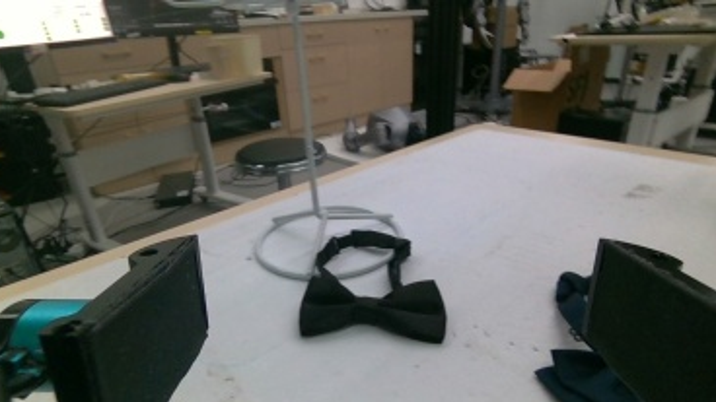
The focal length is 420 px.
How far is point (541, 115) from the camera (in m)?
2.188
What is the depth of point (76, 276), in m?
0.366
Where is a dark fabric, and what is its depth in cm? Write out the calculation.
Pixel: (407, 313)
Opposite edges: (309, 281), (438, 289)
Size in pixels = √((438 − 309)² + (289 − 281)²) = 129 px
Actual size ≈ 9.0 cm
Depth = focal length × actual size ÷ size in pixels = 420 × 9.0 ÷ 129 = 29.3 cm
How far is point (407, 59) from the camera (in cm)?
346.0
